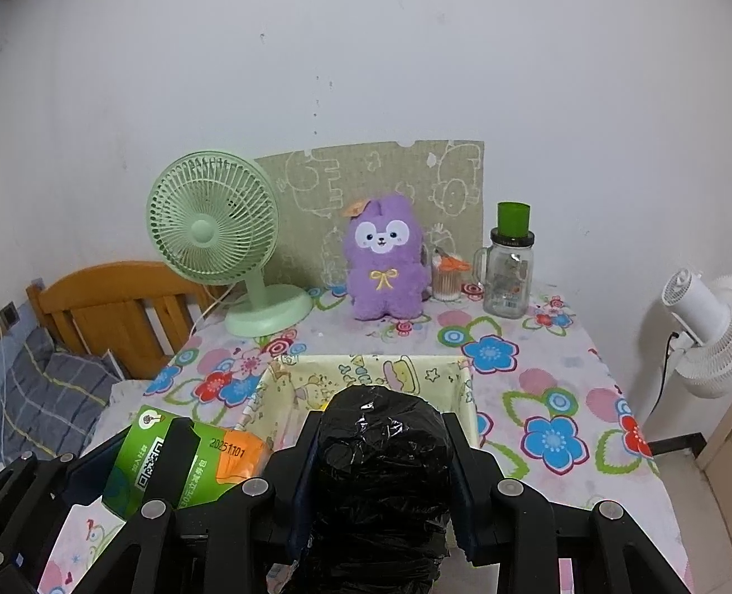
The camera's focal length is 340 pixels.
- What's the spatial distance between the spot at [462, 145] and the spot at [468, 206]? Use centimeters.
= 11.7
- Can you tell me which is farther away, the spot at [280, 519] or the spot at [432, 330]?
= spot at [432, 330]
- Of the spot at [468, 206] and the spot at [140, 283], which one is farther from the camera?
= spot at [140, 283]
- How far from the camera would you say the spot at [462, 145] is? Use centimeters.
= 56.1
